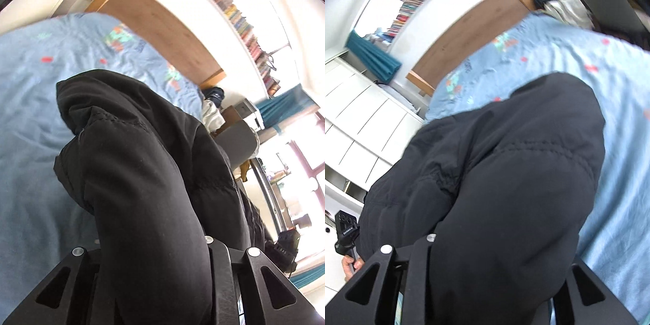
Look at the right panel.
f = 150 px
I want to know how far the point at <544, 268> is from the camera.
5.0 cm

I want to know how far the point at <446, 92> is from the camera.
118.1 cm

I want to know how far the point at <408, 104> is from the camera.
163.7 cm

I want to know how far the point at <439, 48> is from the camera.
117.4 cm

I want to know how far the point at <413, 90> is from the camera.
162.5 cm

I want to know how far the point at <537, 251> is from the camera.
5.6 cm

